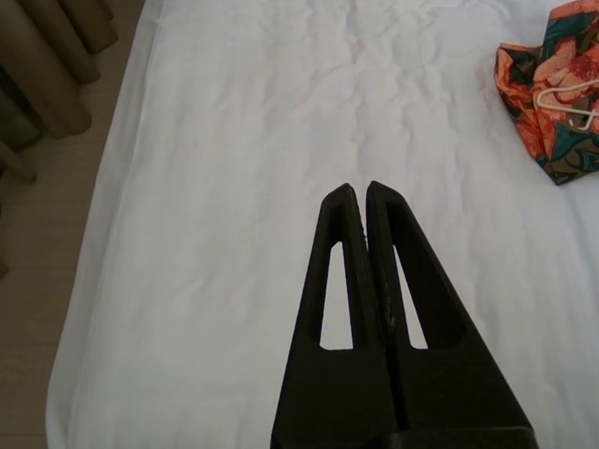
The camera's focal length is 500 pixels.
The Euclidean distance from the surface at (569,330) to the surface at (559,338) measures 14 mm.
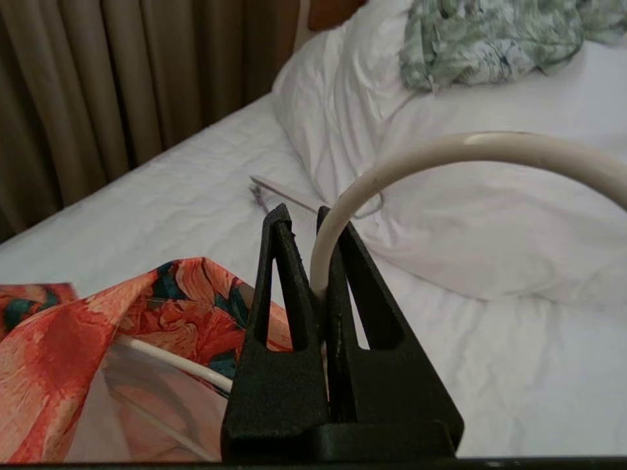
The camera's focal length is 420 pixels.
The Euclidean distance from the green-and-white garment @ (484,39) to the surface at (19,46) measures 1318 mm.
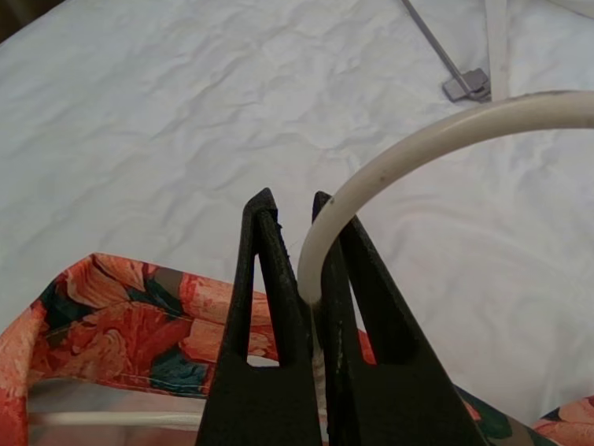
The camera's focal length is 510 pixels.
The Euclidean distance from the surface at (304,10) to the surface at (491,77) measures 284 mm.
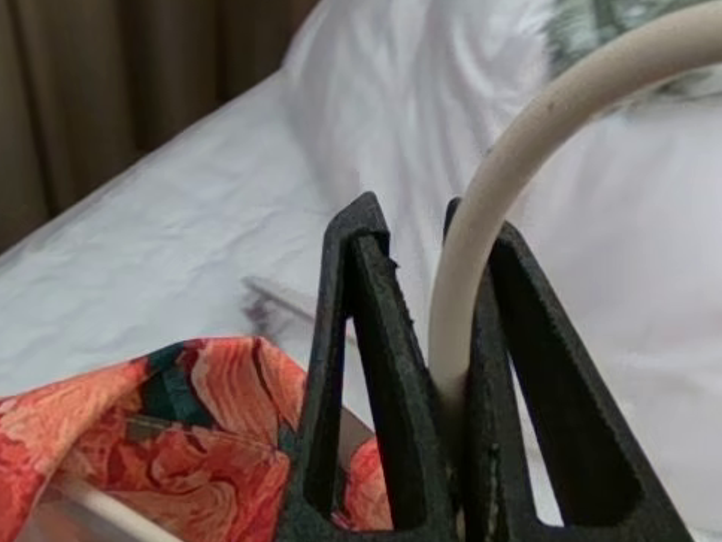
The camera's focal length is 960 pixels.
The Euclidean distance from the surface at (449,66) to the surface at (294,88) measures 340 mm.
